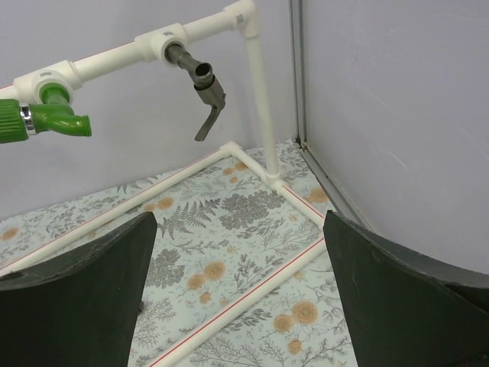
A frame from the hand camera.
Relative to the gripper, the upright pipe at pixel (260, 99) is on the right.
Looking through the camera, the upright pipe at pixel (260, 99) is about 52 centimeters away.
